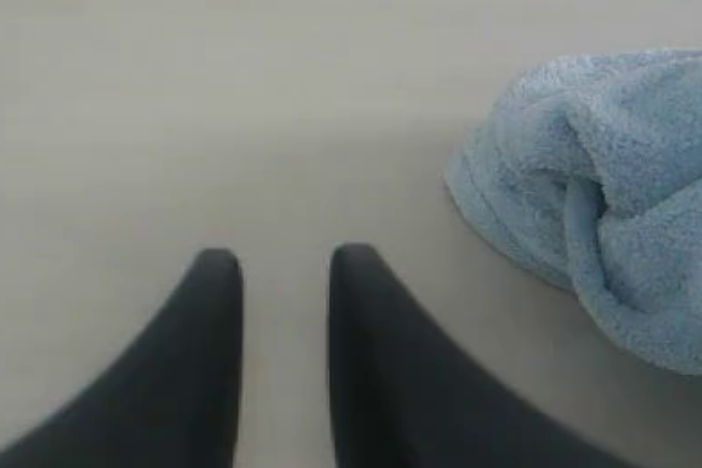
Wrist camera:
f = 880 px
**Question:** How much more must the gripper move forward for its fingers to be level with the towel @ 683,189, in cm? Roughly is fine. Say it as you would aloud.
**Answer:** Twenty-one centimetres.

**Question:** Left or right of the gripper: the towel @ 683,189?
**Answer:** Right.

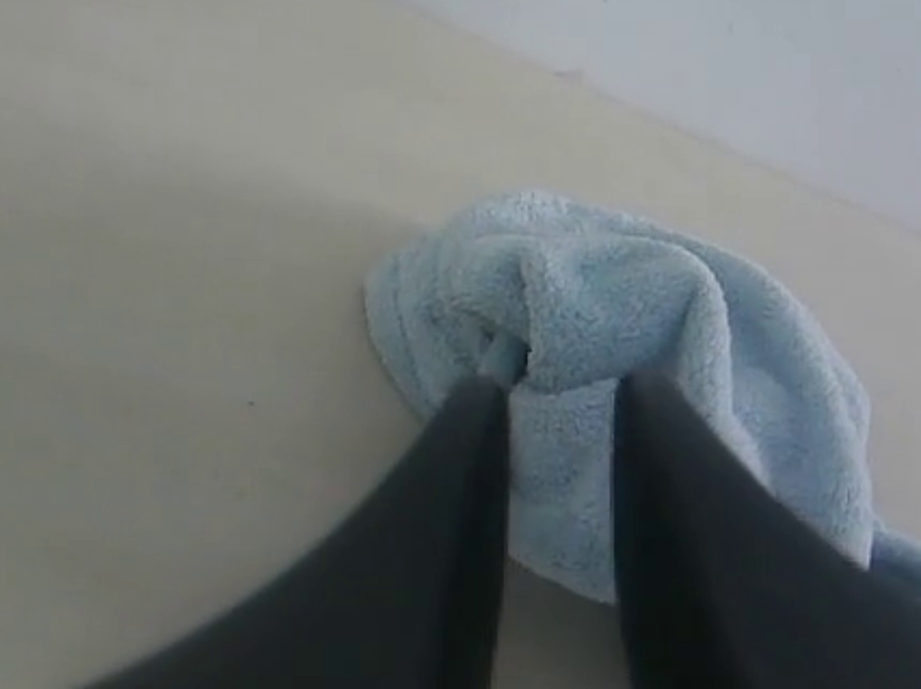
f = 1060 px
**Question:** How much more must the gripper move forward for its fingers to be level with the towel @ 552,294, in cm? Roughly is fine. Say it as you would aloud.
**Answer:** Twenty-four centimetres.

